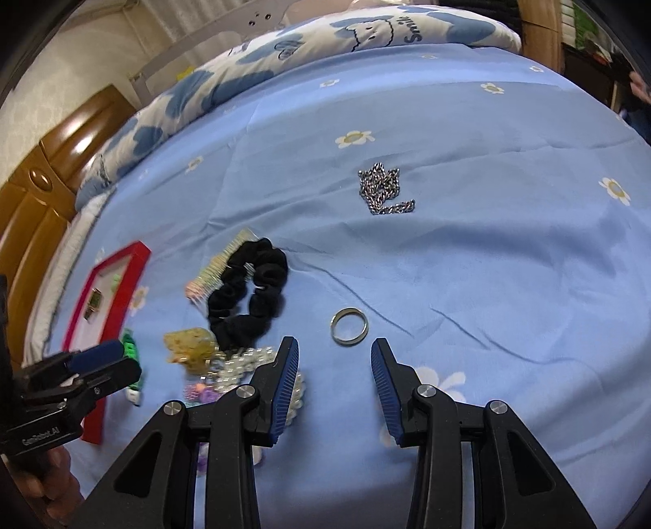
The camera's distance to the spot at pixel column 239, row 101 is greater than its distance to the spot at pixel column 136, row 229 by 22.6 centimetres.
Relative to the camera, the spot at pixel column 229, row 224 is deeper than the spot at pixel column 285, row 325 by 8.7 centimetres.
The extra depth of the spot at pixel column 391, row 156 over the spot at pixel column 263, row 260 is 5.4 centimetres.
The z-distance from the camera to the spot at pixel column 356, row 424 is 11.9 centimetres.
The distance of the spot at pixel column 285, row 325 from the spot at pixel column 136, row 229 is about 41.0 centimetres.
